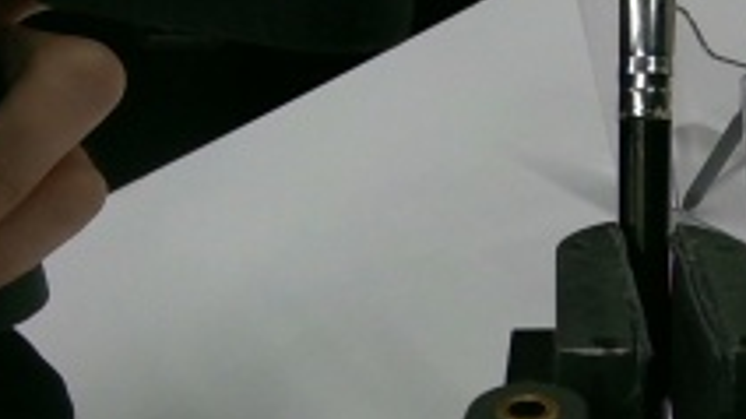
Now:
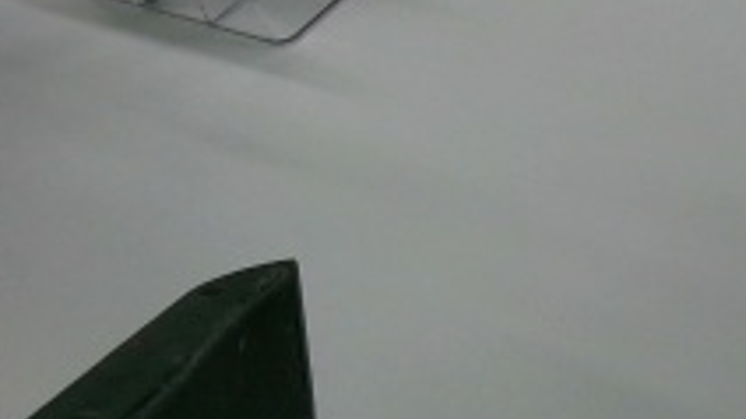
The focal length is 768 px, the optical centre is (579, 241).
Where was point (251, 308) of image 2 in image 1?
on the gripper
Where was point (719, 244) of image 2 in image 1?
out of view
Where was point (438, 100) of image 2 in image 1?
out of view
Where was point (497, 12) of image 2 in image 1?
out of view
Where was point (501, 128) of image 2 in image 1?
out of view
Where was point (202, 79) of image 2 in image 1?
out of view
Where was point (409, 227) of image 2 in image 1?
out of view
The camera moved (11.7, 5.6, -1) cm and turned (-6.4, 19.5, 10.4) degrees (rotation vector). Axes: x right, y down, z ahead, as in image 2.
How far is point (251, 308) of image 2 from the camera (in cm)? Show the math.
Same point in image 1: it moves with the camera, so can't triangulate
Depth ~ 7.8 cm
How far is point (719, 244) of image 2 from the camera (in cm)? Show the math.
Same point in image 1: out of view, so can't triangulate
Depth ~ 22.7 cm
